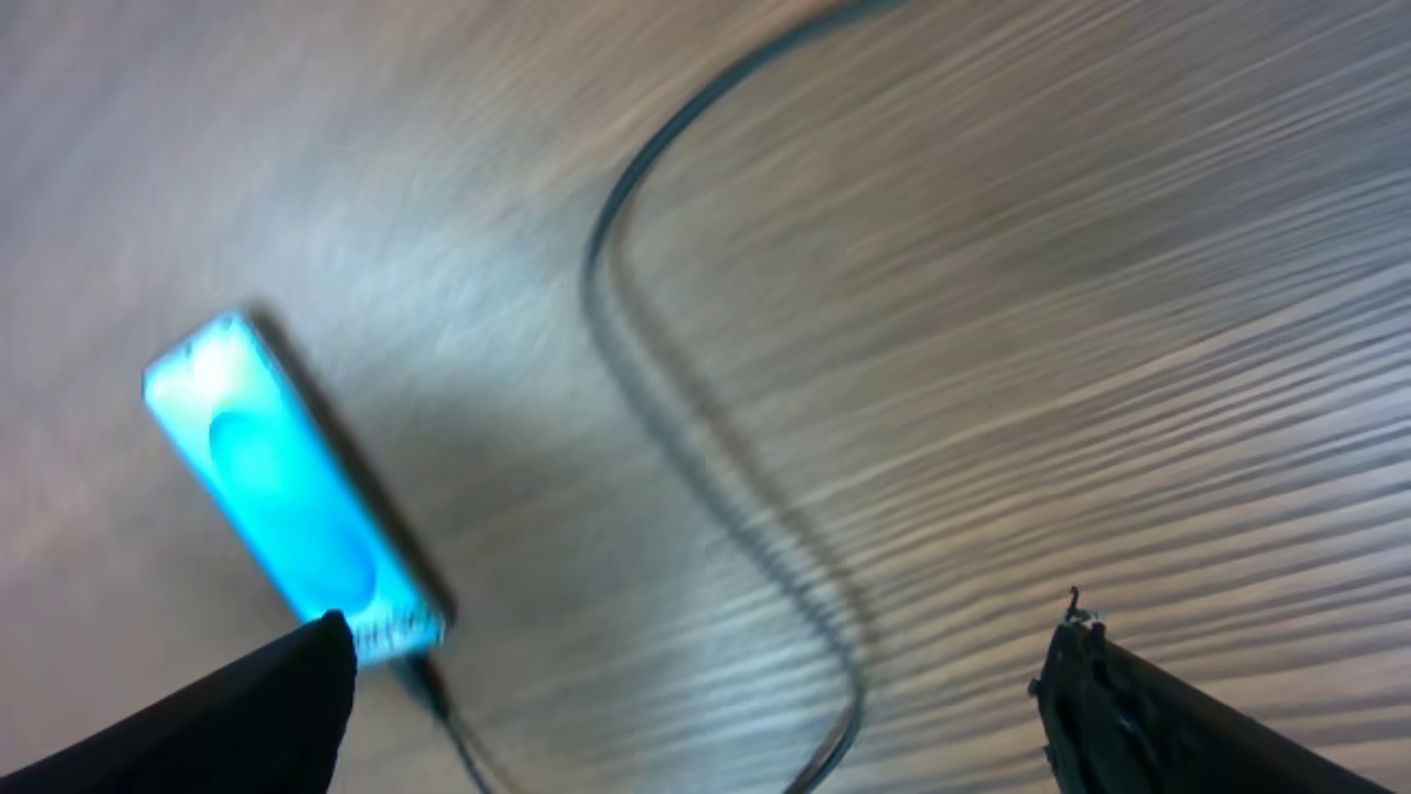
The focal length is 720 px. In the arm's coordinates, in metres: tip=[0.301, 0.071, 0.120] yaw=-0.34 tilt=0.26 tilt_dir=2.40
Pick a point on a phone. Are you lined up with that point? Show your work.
Phone: at (232, 406)
Spot straight below the gripper: (804, 374)
Gap right in the image ≈ -0.213 m
Gap up in the image ≈ -0.028 m
Image right, in the arm's axes = (cos(yaw), sin(yaw)) = (cos(-0.34), sin(-0.34)) = (0.943, -0.333)
Image up, in the arm's axes = (-sin(yaw), cos(yaw)) = (0.333, 0.943)
Move = gap right * image right + gap up * image up = -0.213 * (0.943, -0.333) + (-0.028) * (0.333, 0.943) = (-0.210, 0.045) m
New position = tip + move = (0.301, 0.071) + (-0.210, 0.045) = (0.091, 0.116) m
Length of the move = sqrt((-0.210)^2 + 0.045^2) = 0.215 m
Lined up (within 0.02 m)? 0.215 >= 0.02, so no
